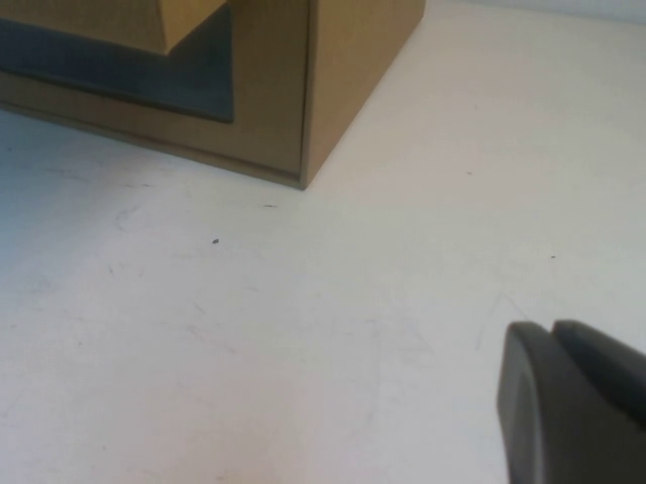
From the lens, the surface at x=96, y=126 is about four hundred twenty-nine millimetres away.
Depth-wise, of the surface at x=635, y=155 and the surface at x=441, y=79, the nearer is the surface at x=635, y=155.
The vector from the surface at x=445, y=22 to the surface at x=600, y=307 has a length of four hundred twenty-two millimetres.
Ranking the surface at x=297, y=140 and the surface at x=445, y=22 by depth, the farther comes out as the surface at x=445, y=22.
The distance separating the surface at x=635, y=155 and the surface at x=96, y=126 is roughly three hundred ninety-one millimetres.
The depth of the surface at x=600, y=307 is three hundred twenty-nine millimetres.
